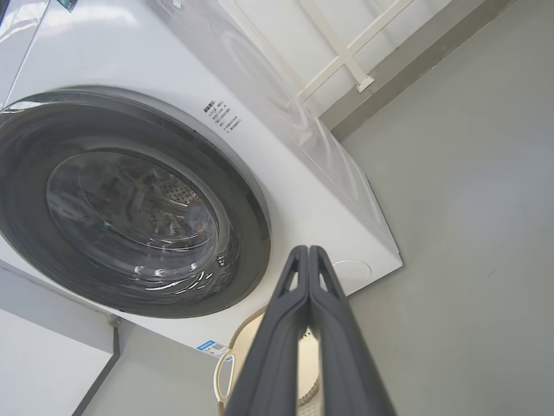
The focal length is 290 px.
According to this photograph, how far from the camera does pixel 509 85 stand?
2.119 ft

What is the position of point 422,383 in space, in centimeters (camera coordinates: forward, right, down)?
(41.4, 22.4, 27.1)

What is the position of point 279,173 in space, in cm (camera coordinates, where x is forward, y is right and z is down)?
(43.4, 0.3, -5.3)

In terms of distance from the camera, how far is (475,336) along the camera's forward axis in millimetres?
396

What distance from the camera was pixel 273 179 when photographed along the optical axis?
441 millimetres

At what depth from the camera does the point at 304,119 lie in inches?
23.58

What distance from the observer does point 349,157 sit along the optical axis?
0.75m

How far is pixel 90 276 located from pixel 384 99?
1.07m

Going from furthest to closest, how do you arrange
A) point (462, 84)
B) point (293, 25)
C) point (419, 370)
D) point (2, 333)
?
point (2, 333)
point (293, 25)
point (462, 84)
point (419, 370)

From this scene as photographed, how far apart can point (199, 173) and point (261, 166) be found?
8.9 centimetres

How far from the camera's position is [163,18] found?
0.33 m

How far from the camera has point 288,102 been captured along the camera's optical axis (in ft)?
1.87

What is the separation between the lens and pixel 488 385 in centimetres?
34.9

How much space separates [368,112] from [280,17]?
0.46 m

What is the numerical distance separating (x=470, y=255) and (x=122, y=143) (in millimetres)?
587

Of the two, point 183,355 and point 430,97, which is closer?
point 430,97

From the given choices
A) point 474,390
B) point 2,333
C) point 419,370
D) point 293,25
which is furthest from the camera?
point 2,333

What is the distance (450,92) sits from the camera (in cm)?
82.2

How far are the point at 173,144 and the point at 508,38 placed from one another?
1.00m

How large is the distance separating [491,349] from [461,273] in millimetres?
134

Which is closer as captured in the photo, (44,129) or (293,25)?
(44,129)

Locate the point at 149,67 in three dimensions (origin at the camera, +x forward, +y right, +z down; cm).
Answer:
(35.4, -15.7, -17.3)

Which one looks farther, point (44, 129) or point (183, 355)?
point (183, 355)
